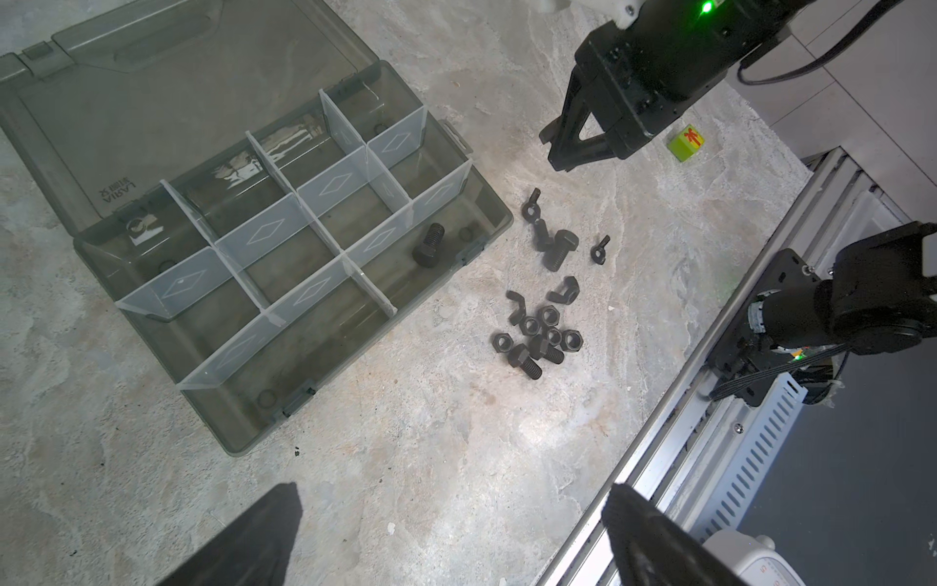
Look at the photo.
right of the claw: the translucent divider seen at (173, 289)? No
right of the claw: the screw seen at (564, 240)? Yes
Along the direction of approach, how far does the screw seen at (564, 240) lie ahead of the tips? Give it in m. 0.279
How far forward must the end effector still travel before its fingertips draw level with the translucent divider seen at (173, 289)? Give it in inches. 6.8
